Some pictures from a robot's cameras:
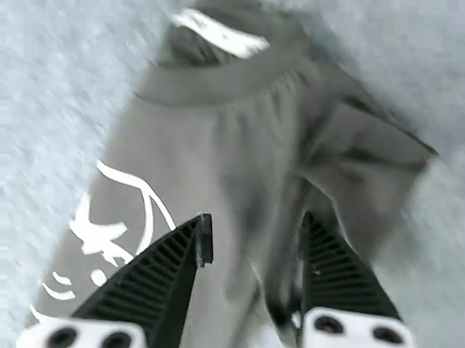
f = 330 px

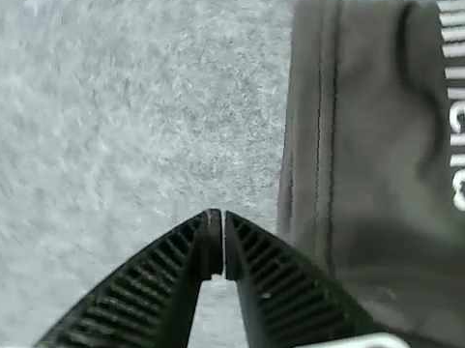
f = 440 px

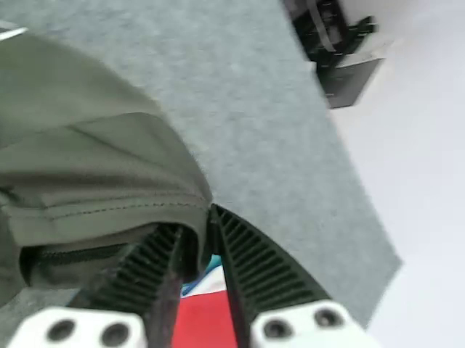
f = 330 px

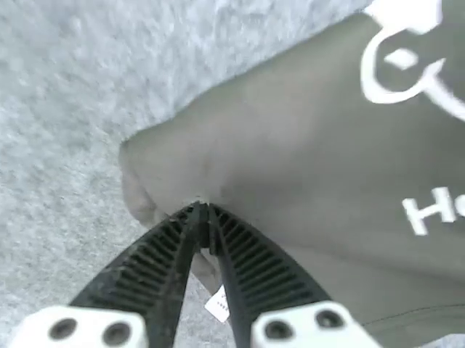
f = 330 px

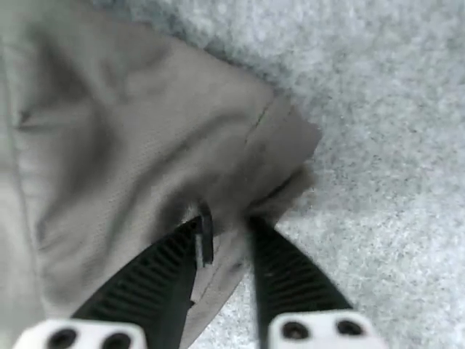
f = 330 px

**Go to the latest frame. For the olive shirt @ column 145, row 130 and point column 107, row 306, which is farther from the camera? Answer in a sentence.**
The olive shirt @ column 145, row 130 is more distant.

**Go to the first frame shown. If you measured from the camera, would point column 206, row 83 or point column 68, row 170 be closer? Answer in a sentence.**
Point column 206, row 83 is closer.

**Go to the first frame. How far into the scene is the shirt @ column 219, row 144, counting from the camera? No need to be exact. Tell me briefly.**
Close to 17 cm.

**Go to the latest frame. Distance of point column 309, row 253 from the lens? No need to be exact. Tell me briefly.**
14 cm or so.

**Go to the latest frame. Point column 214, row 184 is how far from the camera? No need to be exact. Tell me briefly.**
13 cm.

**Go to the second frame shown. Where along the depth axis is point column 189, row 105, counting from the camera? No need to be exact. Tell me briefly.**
Roughly 20 cm from the viewpoint.

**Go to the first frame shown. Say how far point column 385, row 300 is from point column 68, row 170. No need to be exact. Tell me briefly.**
Estimated: 21 cm.

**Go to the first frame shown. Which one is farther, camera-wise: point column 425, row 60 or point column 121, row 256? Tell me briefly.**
Point column 121, row 256, by depth.

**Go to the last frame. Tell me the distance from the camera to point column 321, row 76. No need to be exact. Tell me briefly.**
Around 12 cm.

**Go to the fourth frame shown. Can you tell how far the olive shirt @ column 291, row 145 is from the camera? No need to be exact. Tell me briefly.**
About 15 cm.

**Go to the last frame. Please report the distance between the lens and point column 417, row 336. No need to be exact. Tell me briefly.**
14 cm, roughly.

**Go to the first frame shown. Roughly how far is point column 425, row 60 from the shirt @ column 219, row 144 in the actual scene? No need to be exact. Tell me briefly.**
Looks like 11 cm.

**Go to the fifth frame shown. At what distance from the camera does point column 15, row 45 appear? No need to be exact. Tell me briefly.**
About 12 cm from the camera.

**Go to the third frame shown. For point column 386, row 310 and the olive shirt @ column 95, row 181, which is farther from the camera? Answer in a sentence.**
Point column 386, row 310 is further.

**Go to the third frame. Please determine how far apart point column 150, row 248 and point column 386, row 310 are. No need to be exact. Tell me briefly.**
Estimated: 60 cm.

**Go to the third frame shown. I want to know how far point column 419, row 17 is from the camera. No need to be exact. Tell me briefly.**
About 122 cm.

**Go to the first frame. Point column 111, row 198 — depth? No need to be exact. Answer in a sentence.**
It's about 22 cm away.

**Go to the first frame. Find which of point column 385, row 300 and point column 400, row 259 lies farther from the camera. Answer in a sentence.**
Point column 400, row 259 is deeper.

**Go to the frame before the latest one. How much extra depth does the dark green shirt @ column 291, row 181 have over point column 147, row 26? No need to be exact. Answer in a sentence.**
My estimate is 2 cm.

